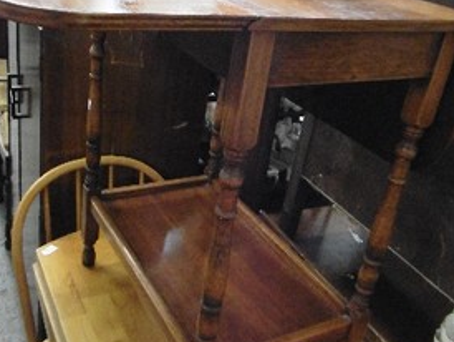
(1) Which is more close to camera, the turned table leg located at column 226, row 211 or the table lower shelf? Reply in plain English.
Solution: Of the table lower shelf and the turned table leg located at column 226, row 211, the one nearer the lens is the turned table leg.
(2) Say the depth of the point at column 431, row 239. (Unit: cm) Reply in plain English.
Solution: Seen from the camera, the point at column 431, row 239 lies at a depth of 117.3 cm.
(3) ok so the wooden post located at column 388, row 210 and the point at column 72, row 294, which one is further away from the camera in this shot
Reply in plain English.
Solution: Between the wooden post located at column 388, row 210 and the point at column 72, row 294, the greater distance from the camera belongs to the point at column 72, row 294.
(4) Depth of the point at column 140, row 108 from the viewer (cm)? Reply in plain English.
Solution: The camera depth at the point at column 140, row 108 is 168.8 cm.
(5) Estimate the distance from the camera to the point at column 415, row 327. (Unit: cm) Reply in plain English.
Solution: The estimated depth of the point at column 415, row 327 from the camera is 132.4 cm.
